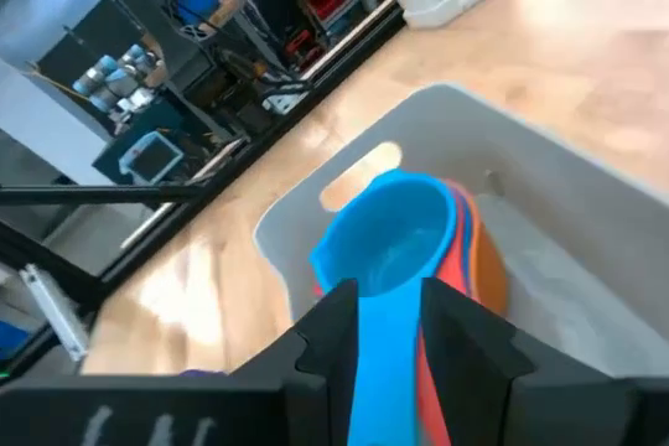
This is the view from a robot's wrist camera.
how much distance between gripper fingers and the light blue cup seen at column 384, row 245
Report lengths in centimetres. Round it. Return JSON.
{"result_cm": 10}
